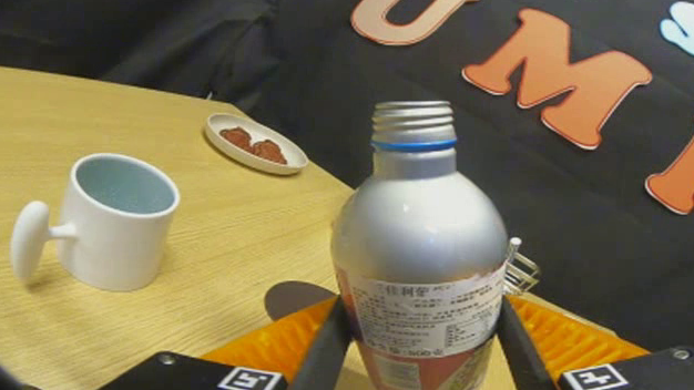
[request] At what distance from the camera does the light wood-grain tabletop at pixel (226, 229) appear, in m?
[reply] approx. 0.394 meters
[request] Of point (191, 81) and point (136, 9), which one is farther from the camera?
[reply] point (191, 81)
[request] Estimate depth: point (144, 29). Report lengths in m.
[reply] approx. 0.706 meters
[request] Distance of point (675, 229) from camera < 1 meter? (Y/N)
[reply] Y
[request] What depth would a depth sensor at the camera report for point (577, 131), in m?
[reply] approx. 0.663 meters
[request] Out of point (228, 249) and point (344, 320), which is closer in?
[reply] point (344, 320)
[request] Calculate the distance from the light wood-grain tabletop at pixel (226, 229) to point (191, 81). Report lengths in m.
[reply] approx. 0.693 meters
